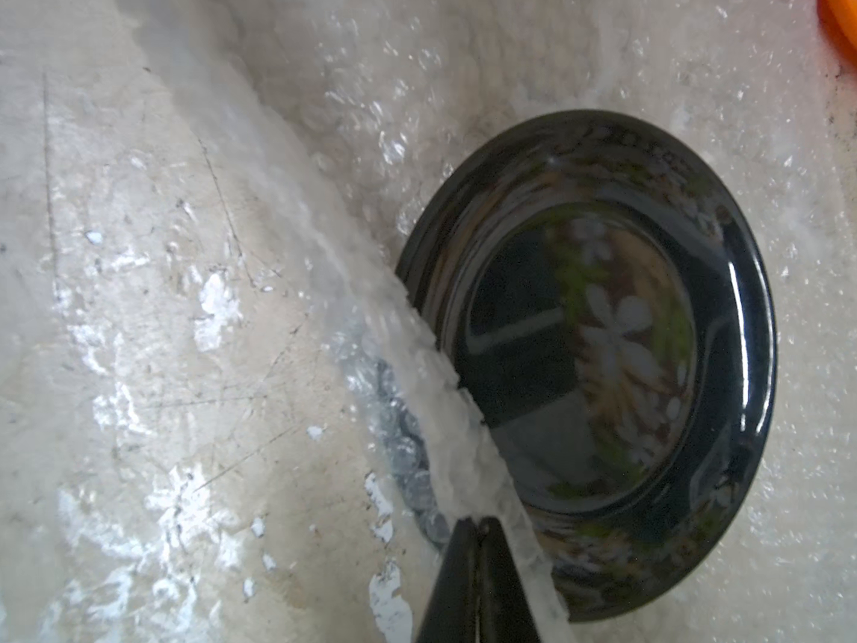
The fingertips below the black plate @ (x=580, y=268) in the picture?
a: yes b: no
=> a
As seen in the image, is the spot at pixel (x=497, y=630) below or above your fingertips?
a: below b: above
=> a
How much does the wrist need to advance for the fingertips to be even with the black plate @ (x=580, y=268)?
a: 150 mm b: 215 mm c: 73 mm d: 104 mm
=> c
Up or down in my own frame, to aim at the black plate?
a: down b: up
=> b
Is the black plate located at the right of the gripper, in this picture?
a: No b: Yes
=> b
